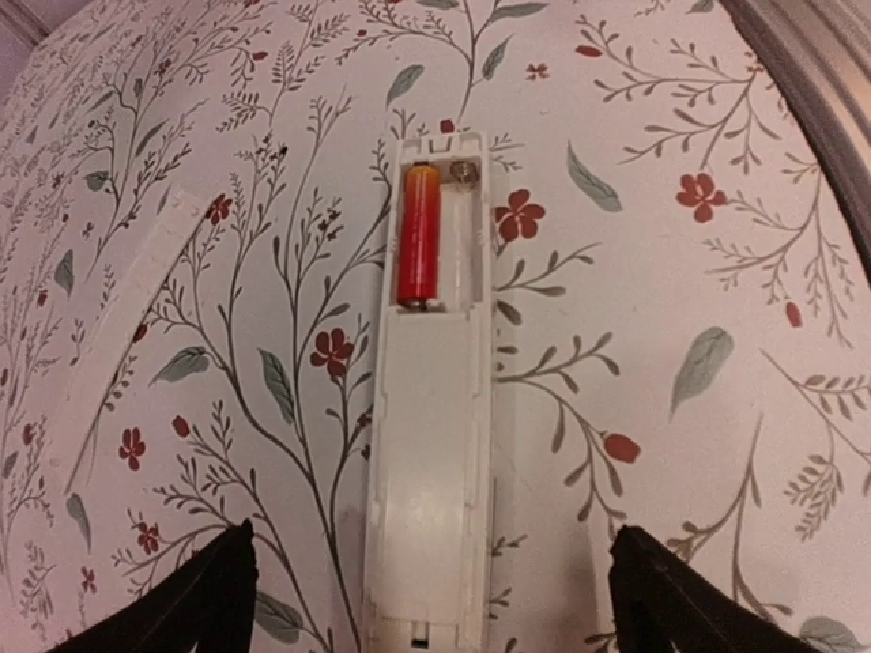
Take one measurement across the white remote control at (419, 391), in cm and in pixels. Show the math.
Physical size ≈ 2.8 cm
Edges: (375, 391), (490, 393)
Size in pixels = √((490 - 375)² + (393 - 391)²) = 115 px
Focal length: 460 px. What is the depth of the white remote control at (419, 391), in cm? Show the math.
Distance from the camera = focal length · physical size / size in pixels = 460 · 2.8 / 115 = 11.2 cm
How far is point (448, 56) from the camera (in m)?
0.177
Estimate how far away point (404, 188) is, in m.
0.134
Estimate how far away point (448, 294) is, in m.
0.121
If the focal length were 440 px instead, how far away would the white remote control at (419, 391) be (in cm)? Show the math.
Distance from the camera = focal length · physical size / size in pixels = 440 · 2.8 / 115 = 10.7 cm
